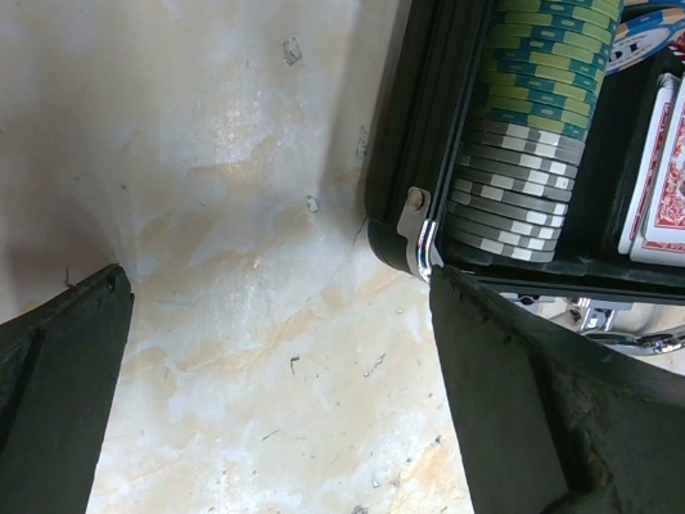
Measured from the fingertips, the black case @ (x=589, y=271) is 11.2 centimetres away.
